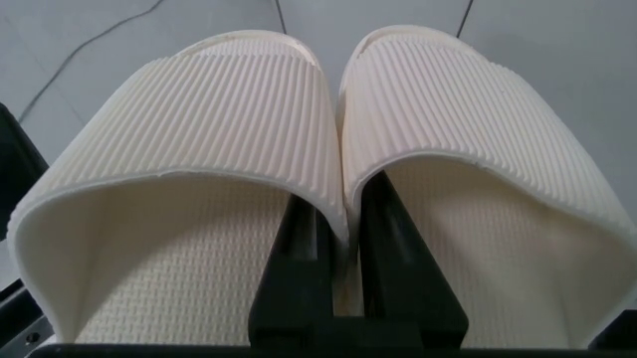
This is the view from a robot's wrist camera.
The spot at column 179, row 44 lies at roughly 90.0 centimeters from the camera.
Measured from the camera, the spot at column 218, row 28 is 90.3 centimeters away.
The distance of the spot at column 218, row 28 from the spot at column 179, row 44 is about 11.6 centimeters.
